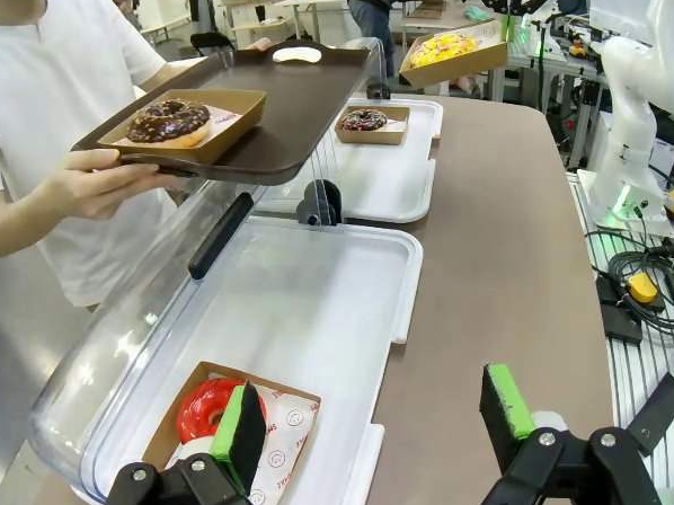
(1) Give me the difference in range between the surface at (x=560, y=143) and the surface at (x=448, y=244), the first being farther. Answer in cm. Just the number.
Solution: 161.3
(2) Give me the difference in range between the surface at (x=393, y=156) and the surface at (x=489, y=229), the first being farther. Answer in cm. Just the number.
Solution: 16.4
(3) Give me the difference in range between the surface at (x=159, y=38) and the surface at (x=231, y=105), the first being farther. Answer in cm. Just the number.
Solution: 380.0
